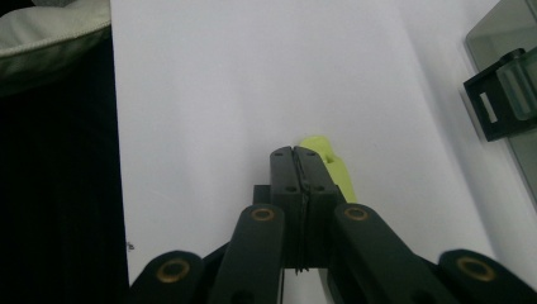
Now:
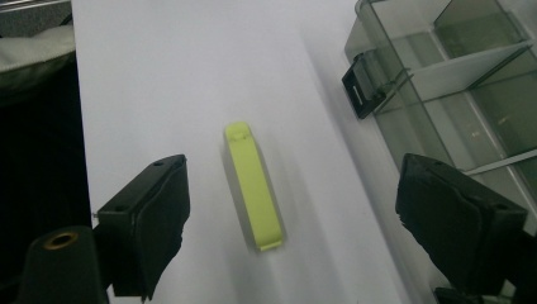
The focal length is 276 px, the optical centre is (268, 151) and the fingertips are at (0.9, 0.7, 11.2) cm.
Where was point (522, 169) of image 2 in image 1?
out of view
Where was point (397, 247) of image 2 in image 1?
out of view
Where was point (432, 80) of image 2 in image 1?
out of view
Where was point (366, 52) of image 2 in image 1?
[533, 49]
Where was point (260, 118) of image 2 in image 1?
[343, 131]
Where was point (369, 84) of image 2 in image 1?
[530, 97]
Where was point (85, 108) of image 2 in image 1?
[121, 103]
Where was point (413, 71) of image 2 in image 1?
out of view
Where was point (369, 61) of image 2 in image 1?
[535, 62]
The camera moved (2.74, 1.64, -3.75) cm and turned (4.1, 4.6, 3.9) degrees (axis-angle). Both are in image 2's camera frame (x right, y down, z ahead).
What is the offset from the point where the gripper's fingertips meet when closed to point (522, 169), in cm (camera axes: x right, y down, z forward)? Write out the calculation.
In image 1: out of view, so can't triangulate
Depth by eye: about 14.5 cm
Right of the camera: about 13.5 cm
Down from the camera: about 0.9 cm
From the fingertips = (right, down, depth) - fingertips = (13.5, 0.9, 14.5) - (0.9, 0.7, 11.2) = (12.6, 0.2, 3.3) cm
Would the fingertips close on that exact spot? no
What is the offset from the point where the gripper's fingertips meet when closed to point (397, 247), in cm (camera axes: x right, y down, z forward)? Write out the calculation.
In image 1: out of view, so can't triangulate
Depth by eye: about 13.8 cm
Right of the camera = (x - centre x) * depth / focal length = (397 - 268) * 13.8 / 276 = 6.5 cm
Down from the camera = (y - centre y) * depth / focal length = (247 - 151) * 13.8 / 276 = 4.8 cm
From the fingertips = (right, down, depth) - fingertips = (6.5, 4.8, 13.8) - (0.9, 0.7, 11.2) = (5.6, 4.1, 2.6) cm
Would the fingertips close on that exact spot? no
